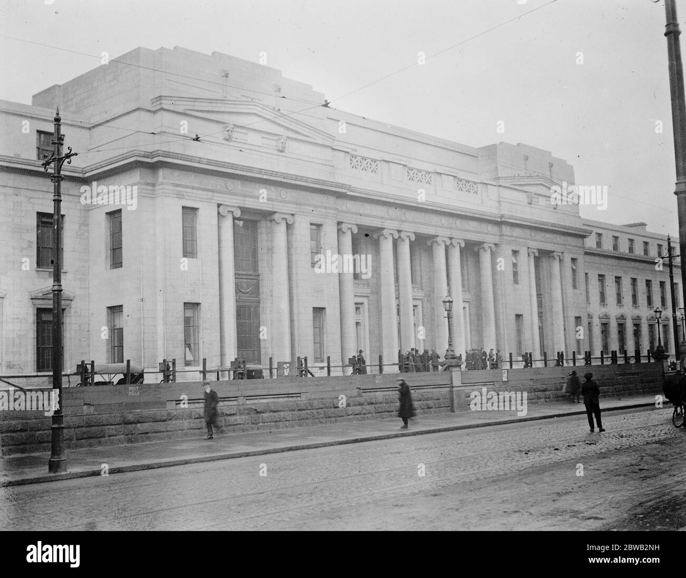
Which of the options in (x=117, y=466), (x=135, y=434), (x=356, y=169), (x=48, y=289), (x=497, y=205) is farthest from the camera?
(x=497, y=205)

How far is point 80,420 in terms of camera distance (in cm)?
2097

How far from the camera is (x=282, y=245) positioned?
3788 cm

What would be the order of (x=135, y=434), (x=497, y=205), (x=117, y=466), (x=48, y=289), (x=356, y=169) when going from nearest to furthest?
(x=117, y=466), (x=135, y=434), (x=48, y=289), (x=356, y=169), (x=497, y=205)

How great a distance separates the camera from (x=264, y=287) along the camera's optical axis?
38.1 m

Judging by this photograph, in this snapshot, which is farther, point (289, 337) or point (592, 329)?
point (592, 329)

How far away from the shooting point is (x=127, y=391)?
2281cm

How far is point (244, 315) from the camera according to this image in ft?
123

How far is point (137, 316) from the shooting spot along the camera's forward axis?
32.8 m

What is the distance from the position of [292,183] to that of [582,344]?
107ft

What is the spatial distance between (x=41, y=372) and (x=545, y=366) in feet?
96.2

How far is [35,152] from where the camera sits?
33812mm

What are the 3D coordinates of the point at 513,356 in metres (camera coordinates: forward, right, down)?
(53.34, 12.45, 4.94)

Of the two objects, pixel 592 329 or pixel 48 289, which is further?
pixel 592 329

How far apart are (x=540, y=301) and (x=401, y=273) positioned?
1725 cm

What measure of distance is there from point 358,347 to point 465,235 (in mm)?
11635

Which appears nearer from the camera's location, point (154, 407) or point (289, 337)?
point (154, 407)

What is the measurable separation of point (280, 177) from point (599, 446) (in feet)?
77.9

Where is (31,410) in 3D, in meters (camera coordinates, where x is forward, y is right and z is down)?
(19.72, -8.43, 3.28)

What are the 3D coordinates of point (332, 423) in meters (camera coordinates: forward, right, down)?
(27.91, -0.39, 5.13)

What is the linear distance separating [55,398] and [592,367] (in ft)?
114

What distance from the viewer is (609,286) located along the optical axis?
223 ft
